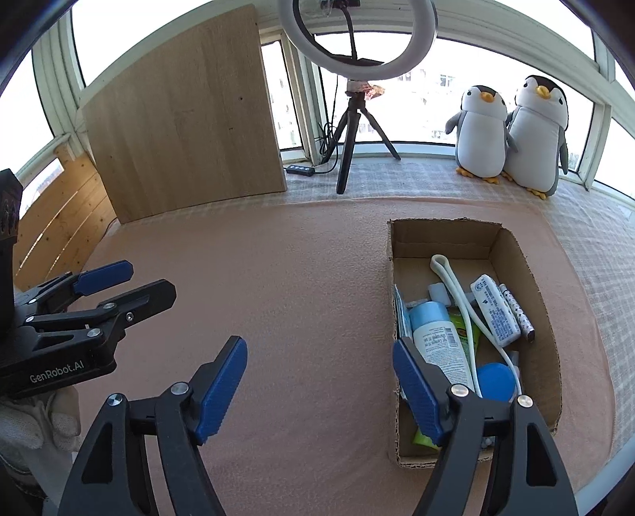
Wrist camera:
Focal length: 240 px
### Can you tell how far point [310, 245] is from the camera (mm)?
343

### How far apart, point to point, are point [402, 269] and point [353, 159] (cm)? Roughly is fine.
33

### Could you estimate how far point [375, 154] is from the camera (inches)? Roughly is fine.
19

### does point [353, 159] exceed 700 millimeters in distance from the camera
no

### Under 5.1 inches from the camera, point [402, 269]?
no

